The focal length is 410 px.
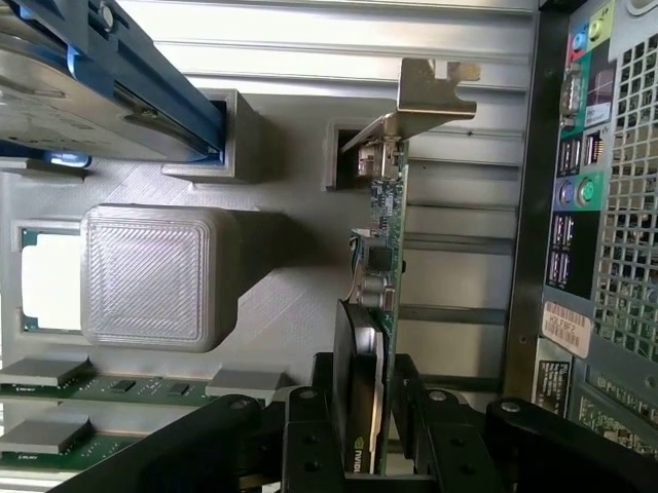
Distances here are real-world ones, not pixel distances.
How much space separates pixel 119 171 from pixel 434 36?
18.2 centimetres

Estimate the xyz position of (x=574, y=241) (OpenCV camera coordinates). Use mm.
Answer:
(110, -4, 180)

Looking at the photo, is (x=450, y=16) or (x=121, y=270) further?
(x=450, y=16)

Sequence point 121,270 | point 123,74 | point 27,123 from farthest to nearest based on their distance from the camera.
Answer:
point 27,123 → point 123,74 → point 121,270

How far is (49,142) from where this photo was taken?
17.3cm

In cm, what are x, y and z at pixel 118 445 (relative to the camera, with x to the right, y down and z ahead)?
(-11.6, 10.7, 22.1)

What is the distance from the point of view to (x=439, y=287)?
0.22 metres

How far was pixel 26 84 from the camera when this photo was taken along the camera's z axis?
0.10m

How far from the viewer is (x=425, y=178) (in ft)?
0.72

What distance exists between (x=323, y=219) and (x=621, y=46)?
0.477 ft

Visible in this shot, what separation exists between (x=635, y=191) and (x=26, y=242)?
0.28 metres

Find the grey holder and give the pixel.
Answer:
[273, 258]

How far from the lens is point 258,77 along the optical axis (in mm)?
216

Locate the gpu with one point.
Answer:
(382,236)

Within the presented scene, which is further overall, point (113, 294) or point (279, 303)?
point (279, 303)

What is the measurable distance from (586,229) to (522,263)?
0.04 meters

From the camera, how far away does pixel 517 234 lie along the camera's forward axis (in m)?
0.20

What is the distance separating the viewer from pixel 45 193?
217 mm

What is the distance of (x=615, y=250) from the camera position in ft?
0.50
